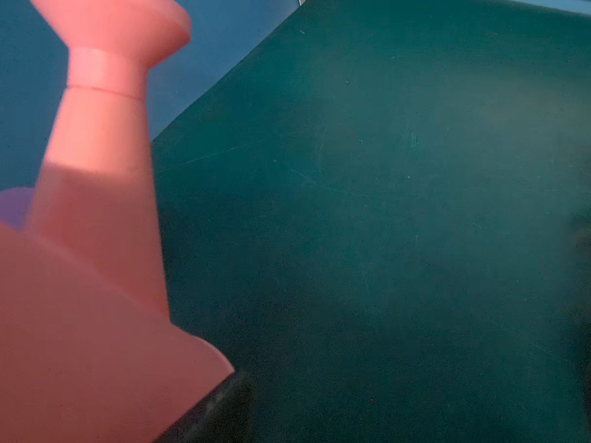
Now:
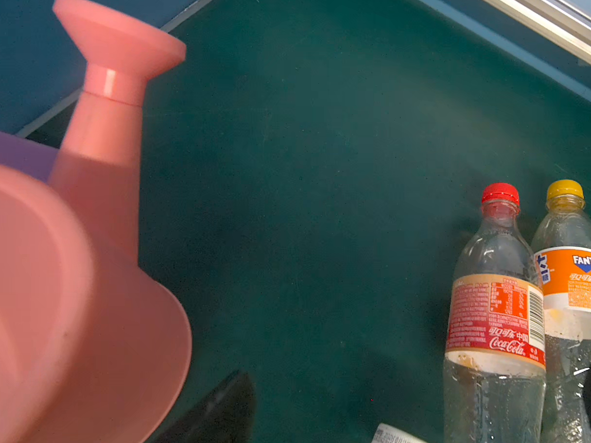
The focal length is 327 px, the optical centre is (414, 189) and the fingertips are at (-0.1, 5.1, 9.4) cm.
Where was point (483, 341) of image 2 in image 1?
out of view
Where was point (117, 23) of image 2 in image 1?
out of view
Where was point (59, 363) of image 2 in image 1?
out of view
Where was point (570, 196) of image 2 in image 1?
out of view
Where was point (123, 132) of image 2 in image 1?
[121, 132]
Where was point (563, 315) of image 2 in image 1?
out of view
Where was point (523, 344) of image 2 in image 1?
out of view
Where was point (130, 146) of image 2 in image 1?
[131, 150]
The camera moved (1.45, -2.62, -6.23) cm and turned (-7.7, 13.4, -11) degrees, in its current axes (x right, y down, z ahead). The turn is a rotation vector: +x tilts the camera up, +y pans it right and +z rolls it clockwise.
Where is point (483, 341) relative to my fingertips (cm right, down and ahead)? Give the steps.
In image 1: out of view, so can't triangulate
Depth: about 18.9 cm
Right of the camera: about 4.0 cm
Down from the camera: about 8.2 cm
From the fingertips = (right, down, depth) - fingertips = (4.0, 8.2, 18.9) - (-0.1, 5.1, 9.4) = (4.1, 3.1, 9.5) cm
Between the fingers? no
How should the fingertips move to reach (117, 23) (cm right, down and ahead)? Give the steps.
In image 1: out of view, so can't triangulate
Depth: about 12.5 cm
Right of the camera: about -11.4 cm
Down from the camera: about -6.0 cm
From the fingertips = (right, down, depth) - fingertips = (-11.4, -6.0, 12.5) - (-0.1, 5.1, 9.4) = (-11.3, -11.1, 3.1) cm
Between the fingers? no
